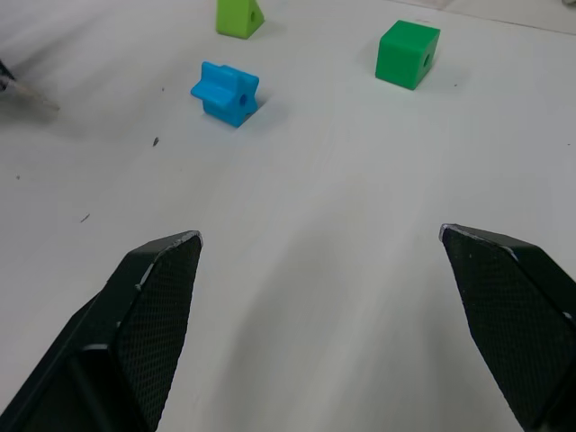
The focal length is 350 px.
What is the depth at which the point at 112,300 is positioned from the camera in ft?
0.204

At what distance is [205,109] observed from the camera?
0.217 meters

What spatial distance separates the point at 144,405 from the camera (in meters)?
0.064

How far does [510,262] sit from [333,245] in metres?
0.090

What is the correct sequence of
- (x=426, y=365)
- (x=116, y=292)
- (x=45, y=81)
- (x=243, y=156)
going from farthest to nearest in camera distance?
(x=45, y=81) > (x=243, y=156) > (x=426, y=365) > (x=116, y=292)

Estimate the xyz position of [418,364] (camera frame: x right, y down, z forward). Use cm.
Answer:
(4.6, 5.4, 12.4)

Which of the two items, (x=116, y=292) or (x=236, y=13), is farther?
(x=236, y=13)

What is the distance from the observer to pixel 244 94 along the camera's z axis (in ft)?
0.681

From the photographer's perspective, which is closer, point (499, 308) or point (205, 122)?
point (499, 308)

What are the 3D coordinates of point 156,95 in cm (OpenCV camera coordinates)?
(-8.9, -7.9, 23.7)

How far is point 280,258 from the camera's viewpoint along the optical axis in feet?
0.507

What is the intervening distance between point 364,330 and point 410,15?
0.254 metres

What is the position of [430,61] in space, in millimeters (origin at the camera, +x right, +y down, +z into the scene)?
(93, -99, 227)

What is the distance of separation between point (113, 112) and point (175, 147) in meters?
0.062

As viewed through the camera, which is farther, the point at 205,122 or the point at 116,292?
the point at 205,122

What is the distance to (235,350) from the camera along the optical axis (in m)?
0.132

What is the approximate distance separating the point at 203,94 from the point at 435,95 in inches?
5.54

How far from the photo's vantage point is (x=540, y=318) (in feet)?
0.209

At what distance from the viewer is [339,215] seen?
0.166 m

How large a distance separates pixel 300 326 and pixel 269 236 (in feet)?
0.144

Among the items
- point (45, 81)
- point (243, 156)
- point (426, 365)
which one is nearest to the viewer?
point (426, 365)

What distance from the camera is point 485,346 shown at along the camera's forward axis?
0.269 ft

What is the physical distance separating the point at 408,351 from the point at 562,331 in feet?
0.247
